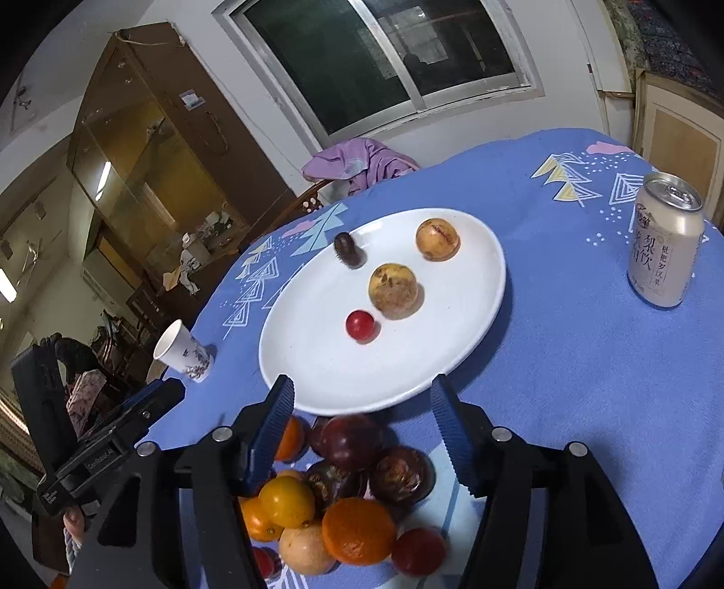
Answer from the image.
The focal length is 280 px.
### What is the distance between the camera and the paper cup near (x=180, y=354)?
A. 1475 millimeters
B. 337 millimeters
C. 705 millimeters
B.

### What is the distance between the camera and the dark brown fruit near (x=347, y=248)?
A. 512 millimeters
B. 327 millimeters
B.

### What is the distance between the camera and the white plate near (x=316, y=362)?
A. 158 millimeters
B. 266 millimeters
B.

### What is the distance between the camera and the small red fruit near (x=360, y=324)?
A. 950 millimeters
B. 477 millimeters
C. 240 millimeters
C.

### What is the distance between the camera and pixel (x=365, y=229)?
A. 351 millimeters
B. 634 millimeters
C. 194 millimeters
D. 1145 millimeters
A.

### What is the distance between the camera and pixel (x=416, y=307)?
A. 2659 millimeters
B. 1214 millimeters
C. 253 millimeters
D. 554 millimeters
C.

